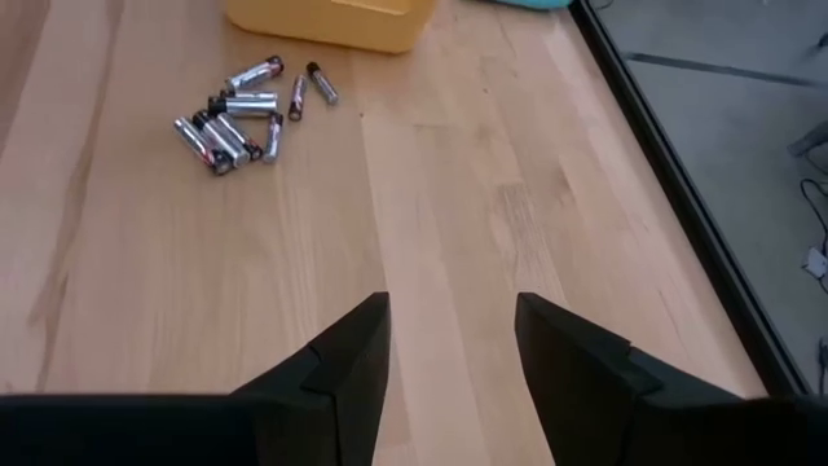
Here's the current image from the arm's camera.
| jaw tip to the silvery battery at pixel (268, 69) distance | 31 cm |
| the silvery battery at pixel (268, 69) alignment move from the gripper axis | 13 cm left, then 6 cm up |
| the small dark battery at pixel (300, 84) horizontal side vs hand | left |
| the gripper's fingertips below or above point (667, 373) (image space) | above |
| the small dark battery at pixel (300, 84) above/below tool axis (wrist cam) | 5 cm up |
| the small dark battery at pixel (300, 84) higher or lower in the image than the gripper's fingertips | higher |
